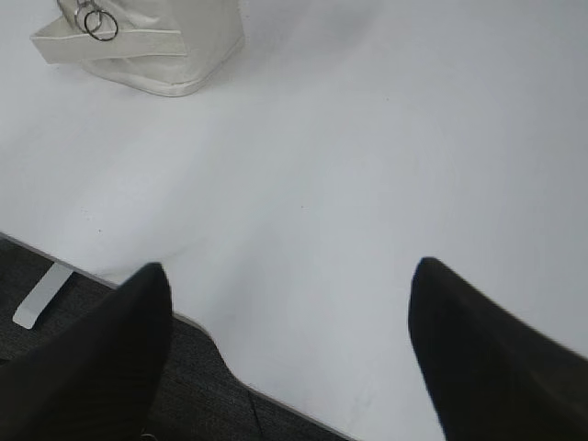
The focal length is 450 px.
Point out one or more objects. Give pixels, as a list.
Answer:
- ring (102, 22)

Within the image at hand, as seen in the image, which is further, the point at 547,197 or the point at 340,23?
the point at 340,23

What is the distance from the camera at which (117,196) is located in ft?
1.422

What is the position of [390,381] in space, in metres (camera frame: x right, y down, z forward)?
(0.064, 0.120, 0.305)

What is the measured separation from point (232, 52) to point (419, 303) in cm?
46.5

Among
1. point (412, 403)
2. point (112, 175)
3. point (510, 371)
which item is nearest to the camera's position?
point (510, 371)

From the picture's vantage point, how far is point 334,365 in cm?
31.5

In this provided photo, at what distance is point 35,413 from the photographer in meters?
0.061

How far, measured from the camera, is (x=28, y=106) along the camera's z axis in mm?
523

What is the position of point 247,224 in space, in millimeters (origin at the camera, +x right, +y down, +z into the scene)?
(-42, 18, 394)

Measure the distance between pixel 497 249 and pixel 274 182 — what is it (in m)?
0.197

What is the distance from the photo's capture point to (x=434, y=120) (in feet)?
1.463

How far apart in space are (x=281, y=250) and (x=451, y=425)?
282 mm

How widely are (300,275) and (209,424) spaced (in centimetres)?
82.0

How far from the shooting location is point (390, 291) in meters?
0.344

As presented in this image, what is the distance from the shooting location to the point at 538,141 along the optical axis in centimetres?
41.8

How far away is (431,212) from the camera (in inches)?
15.04

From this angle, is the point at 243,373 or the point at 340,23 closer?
the point at 243,373
